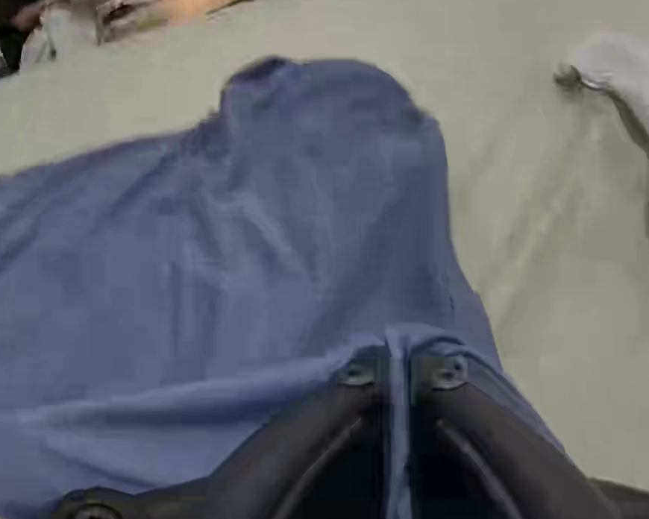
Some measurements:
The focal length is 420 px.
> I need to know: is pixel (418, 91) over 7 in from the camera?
Yes
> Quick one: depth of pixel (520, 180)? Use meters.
Roughly 0.271 m
